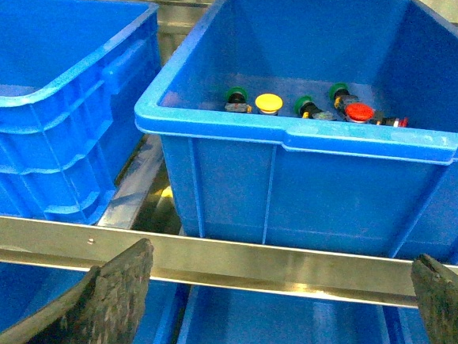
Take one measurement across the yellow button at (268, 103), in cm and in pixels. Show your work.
Physical size ≈ 4.5 cm
Endpoints: (255, 103), (282, 103)
Size in the image = 282 - 255 = 27 px
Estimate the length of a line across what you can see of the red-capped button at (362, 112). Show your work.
Physical size ≈ 4.8 cm
Endpoints: (345, 112), (373, 112)
Size in the image = 373 - 345 = 28 px
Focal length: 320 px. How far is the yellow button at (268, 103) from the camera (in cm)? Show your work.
Distance from the camera = focal length × physical size / size in the image = 320 × 4.5 / 27 = 53.3 cm
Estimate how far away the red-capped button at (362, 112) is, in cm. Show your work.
Distance from the camera = focal length × physical size / size in the image = 320 × 4.8 / 28 = 54.9 cm
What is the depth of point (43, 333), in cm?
6.2
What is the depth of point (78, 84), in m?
0.300
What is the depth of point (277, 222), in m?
0.310
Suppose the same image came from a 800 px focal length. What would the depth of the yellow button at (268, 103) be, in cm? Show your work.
Distance from the camera = focal length × physical size / size in the image = 800 × 4.5 / 27 = 133.3 cm
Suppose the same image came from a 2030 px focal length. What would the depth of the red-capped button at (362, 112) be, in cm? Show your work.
Distance from the camera = focal length × physical size / size in the image = 2030 × 4.8 / 28 = 348.0 cm
